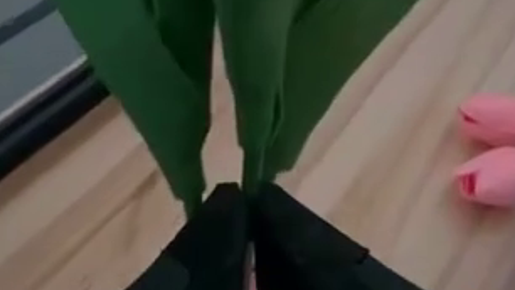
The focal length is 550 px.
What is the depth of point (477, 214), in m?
0.307
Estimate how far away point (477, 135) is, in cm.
33.6
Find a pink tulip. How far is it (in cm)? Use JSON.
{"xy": [499, 177], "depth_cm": 30.2}
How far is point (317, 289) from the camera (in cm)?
6.8
